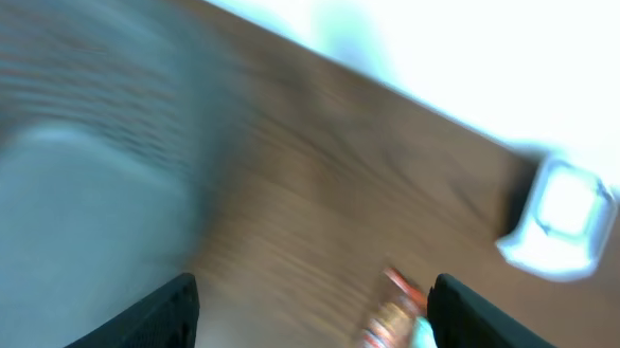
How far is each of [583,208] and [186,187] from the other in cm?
46.7

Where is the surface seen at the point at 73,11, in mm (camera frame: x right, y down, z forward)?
(-313, -216, 453)

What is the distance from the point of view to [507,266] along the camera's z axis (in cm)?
43.9

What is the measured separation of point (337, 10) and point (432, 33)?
0.116 metres

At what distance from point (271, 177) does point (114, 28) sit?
29.1cm

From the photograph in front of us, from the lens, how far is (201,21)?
47.6 cm

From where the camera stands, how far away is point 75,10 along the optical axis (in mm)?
454

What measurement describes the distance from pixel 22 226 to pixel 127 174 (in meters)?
0.116

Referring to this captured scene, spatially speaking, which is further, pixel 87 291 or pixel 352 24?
pixel 352 24

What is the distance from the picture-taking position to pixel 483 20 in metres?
0.355

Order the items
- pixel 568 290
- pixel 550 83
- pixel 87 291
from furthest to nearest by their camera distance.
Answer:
pixel 568 290 → pixel 550 83 → pixel 87 291

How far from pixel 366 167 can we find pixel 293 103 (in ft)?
0.426

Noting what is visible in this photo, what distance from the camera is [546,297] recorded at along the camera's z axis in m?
0.434

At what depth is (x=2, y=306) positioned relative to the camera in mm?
347

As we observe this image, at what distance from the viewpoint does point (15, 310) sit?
1.142 ft

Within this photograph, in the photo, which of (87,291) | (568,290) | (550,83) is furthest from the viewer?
(568,290)

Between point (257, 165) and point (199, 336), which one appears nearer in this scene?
point (199, 336)

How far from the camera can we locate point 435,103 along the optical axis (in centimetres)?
49.5

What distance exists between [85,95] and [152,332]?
1.457ft

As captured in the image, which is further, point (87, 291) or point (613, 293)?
point (613, 293)

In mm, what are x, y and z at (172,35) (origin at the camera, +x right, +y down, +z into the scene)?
(-186, -188, 464)

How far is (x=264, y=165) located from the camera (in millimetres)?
430

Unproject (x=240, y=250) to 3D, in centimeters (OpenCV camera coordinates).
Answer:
(-8.0, 8.8, 39.7)
